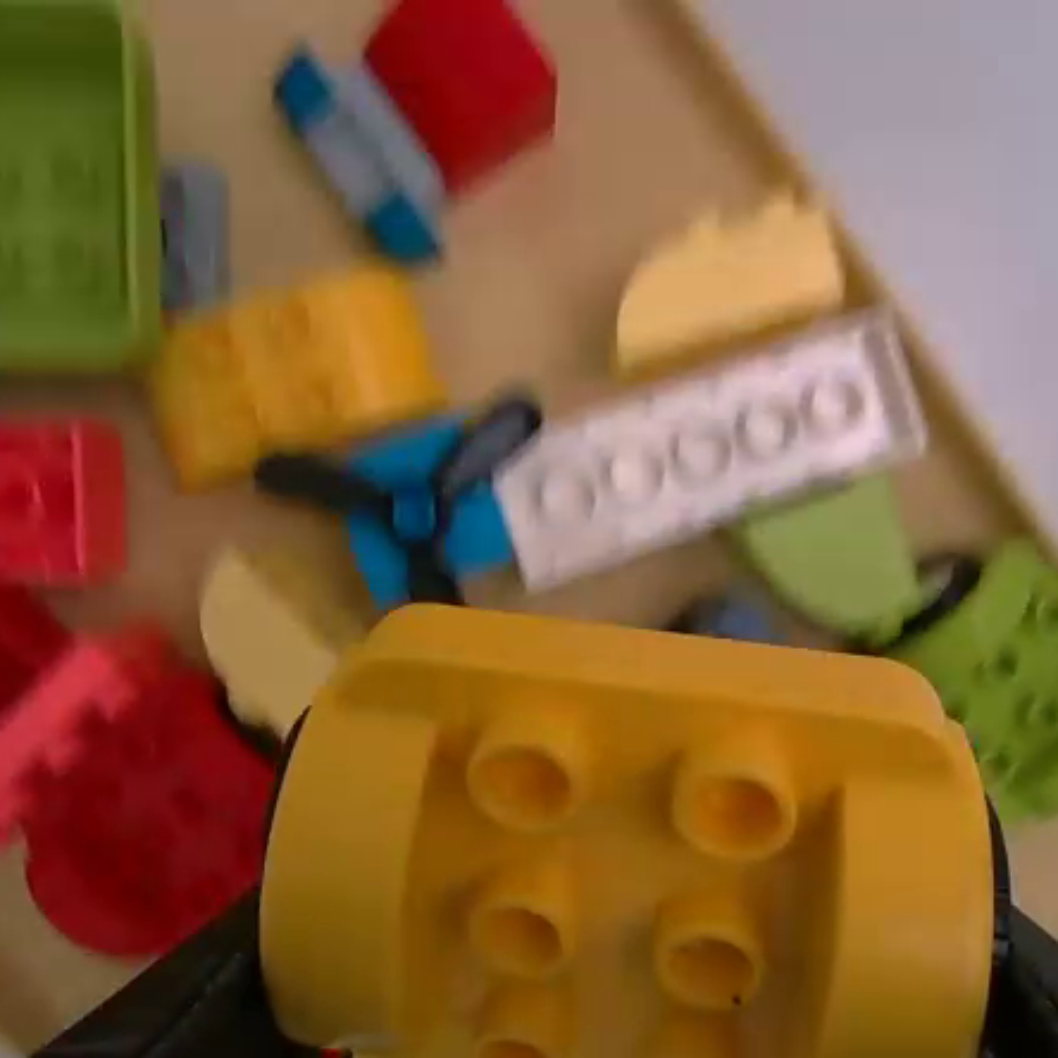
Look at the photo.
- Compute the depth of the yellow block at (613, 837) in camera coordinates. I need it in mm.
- 72 mm
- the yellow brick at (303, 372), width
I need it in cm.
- 3.4 cm
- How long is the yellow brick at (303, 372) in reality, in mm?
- 60 mm
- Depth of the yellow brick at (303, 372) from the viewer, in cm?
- 19.5 cm
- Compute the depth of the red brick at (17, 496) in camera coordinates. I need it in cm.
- 19.1 cm
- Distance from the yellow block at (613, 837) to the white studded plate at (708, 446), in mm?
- 144 mm
